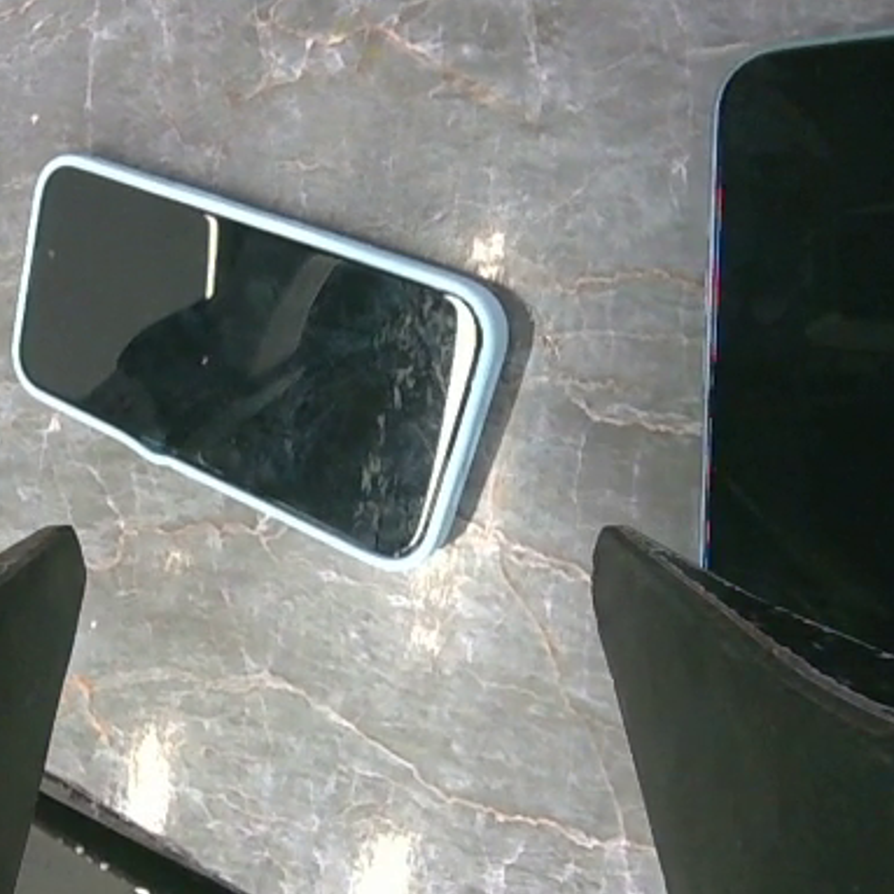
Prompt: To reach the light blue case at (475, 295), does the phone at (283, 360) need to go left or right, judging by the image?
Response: Right.

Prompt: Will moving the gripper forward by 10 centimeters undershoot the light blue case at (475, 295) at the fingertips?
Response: No.

